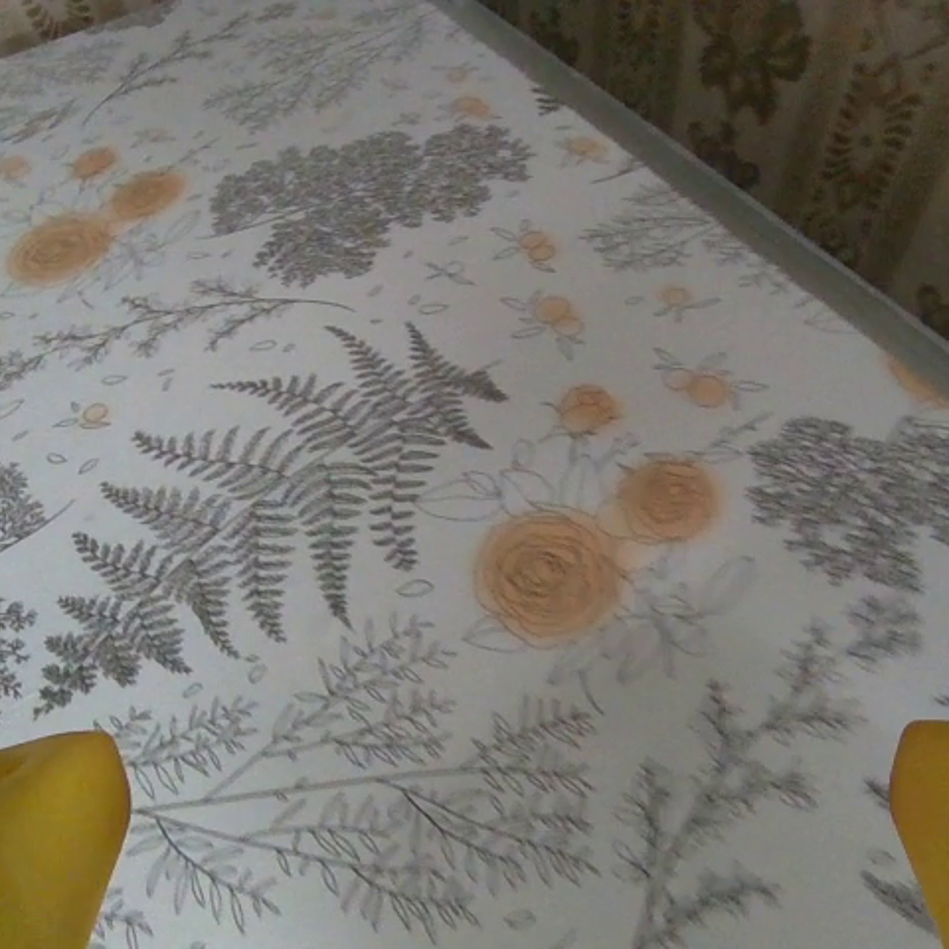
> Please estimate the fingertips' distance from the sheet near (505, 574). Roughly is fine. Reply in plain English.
The sheet near (505, 574) sits 5 inches from the gripper's fingertips.
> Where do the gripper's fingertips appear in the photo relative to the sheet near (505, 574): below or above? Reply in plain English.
The gripper's fingertips appear below the sheet near (505, 574) in the photo.
